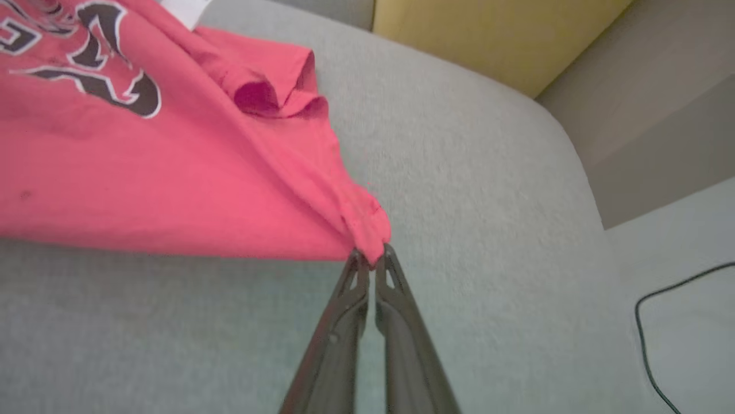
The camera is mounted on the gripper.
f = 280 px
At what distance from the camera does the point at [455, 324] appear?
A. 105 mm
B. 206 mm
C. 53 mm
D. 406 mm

B

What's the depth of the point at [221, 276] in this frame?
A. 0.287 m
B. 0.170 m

B

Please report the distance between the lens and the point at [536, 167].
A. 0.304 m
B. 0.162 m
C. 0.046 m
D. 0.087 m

A

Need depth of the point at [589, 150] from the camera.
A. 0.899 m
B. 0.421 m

B

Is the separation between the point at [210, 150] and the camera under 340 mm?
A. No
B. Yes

B

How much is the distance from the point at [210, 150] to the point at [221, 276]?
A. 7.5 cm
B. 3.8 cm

A

